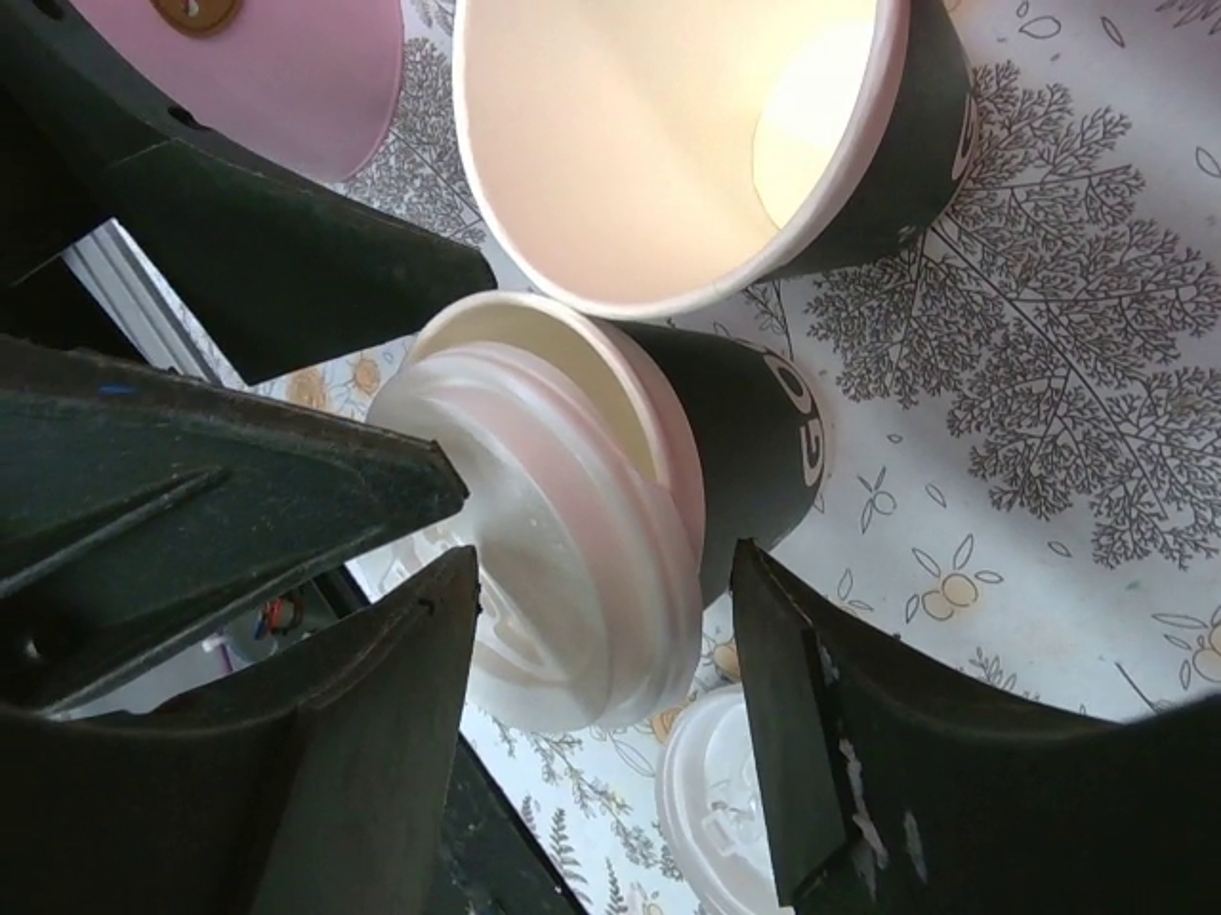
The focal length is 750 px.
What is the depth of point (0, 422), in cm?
10.3
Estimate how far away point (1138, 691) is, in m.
0.188
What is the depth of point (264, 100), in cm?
27.9
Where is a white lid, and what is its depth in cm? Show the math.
Pixel: (586, 639)
Edge pixels: (442, 350), (633, 722)
Span in the image = sqrt((633 - 442)**2 + (722 - 350)**2) = 418 px
True span ~ 8.0 cm
Depth = focal length * true span / span in the image = 750 * 8.0 / 418 = 14.4 cm
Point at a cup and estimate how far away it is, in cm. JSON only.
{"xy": [672, 153], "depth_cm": 19.1}
